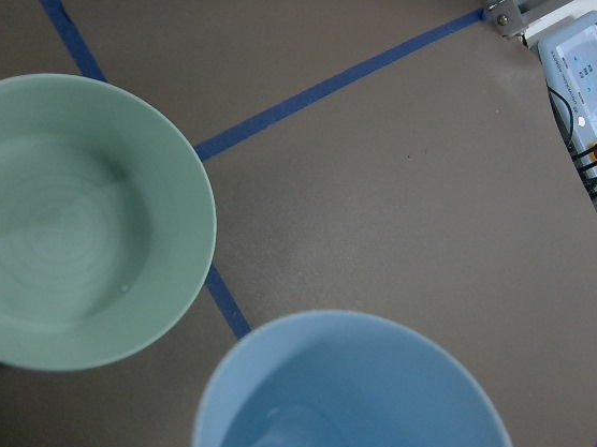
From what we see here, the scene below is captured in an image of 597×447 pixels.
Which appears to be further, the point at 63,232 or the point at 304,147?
the point at 304,147

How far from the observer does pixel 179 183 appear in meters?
0.235

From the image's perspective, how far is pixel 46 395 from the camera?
0.723 feet

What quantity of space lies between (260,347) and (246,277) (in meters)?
0.121

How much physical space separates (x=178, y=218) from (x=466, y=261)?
25.2 cm

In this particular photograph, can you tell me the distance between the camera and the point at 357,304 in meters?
0.330

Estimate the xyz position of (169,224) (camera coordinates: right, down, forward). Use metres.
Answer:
(-0.064, 0.001, 0.243)

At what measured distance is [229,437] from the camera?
0.175m

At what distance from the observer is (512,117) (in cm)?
46.3

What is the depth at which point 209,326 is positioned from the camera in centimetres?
26.9

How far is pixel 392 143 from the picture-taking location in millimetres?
370

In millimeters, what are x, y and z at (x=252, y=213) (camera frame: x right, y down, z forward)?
(-27, -6, 295)

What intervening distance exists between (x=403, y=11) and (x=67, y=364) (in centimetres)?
35.4

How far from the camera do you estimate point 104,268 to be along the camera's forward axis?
0.238 m

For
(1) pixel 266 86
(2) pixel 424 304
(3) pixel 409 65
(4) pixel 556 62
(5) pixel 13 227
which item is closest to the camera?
(5) pixel 13 227

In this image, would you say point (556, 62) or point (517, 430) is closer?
point (517, 430)

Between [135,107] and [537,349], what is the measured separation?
39.0cm

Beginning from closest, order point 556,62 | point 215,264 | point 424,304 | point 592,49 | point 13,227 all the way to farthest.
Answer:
point 13,227 < point 215,264 < point 424,304 < point 556,62 < point 592,49

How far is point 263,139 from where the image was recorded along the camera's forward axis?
30.6 cm

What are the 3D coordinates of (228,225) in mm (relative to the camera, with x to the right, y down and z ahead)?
(-41, 1, 285)

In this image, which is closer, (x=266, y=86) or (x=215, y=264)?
(x=215, y=264)

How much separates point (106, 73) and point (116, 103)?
0.049 metres

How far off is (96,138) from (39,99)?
0.032m
